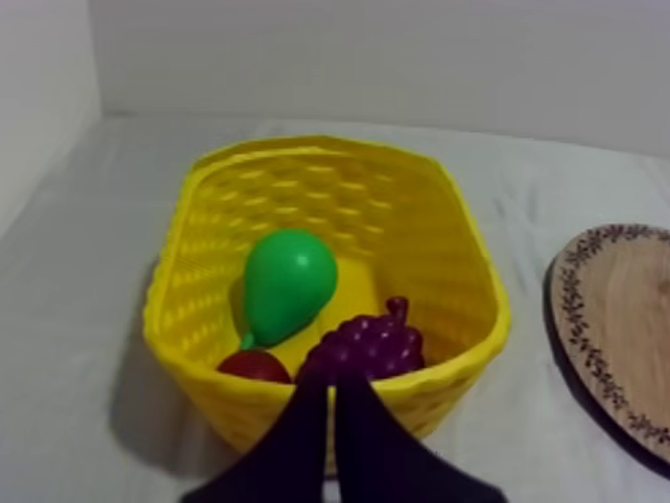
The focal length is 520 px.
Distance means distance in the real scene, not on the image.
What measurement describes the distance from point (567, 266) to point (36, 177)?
584mm

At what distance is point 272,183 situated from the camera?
1.282 ft

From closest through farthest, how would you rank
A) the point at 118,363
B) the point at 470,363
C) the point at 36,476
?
1. the point at 470,363
2. the point at 36,476
3. the point at 118,363

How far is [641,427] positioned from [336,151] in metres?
0.307

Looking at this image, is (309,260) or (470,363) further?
(309,260)

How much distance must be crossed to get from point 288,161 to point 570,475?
30.2cm

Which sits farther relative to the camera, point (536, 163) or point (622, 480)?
point (536, 163)

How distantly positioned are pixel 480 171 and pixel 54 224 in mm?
487

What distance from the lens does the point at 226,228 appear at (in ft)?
1.240

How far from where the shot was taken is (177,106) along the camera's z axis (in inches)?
26.74

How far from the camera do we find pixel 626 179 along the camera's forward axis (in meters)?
0.604

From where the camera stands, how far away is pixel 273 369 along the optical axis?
0.289 metres

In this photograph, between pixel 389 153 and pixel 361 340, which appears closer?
pixel 361 340

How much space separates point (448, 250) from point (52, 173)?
0.490m

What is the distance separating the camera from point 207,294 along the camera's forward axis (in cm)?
34.1

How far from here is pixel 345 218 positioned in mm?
415

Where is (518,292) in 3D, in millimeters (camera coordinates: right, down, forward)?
(161, 36, 435)

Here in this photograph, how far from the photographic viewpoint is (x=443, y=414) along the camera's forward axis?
26.6cm

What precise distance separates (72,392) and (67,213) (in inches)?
9.73

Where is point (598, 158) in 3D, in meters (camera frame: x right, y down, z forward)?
(0.367, -0.130, 0.646)

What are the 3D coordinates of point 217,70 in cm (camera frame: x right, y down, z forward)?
(-15.6, -24.3, 65.0)

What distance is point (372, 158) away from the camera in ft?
1.265

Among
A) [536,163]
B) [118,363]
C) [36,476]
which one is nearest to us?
[36,476]
